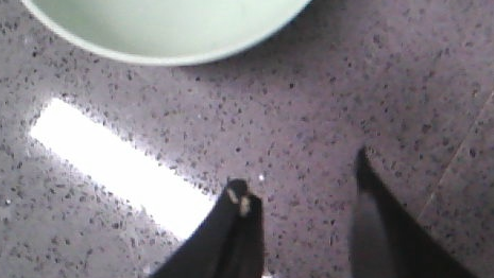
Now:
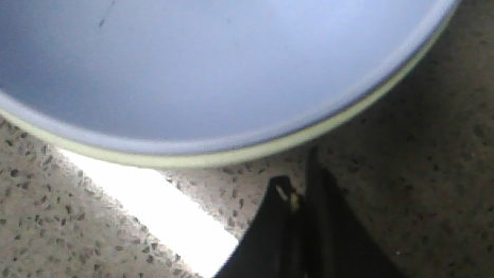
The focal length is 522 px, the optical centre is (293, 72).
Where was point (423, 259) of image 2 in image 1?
[345, 121]
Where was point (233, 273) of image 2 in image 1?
on the gripper
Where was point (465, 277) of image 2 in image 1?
[371, 129]
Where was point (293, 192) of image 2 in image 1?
on the gripper
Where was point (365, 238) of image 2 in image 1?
on the gripper
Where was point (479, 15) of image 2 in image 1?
out of view
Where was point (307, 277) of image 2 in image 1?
on the gripper
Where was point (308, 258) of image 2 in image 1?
on the gripper
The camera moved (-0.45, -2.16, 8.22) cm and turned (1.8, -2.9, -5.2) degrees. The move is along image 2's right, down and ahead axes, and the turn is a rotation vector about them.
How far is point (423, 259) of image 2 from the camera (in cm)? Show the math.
Same point in image 1: (345, 121)
Lens distortion: small
With the camera's turn undone = (345, 121) rotated by (-1.8, 2.9, 5.2) degrees = (367, 144)
Disparity in y = 144 - 259 = -115 px
Pixels from centre = 144 - 72 = 72 px
Depth = (focal length · move down - pixels from centre · move ahead) / disparity = (522 · (-2.16) - 72 · 8.22) / (-115) = (-1127.52 - 591.84) / (-115) = -1719.36 / (-115) = 15.0 cm
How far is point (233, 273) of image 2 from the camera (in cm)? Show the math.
Same point in image 1: it moves with the camera, so can't triangulate
Depth by eye ≈ 7.7 cm
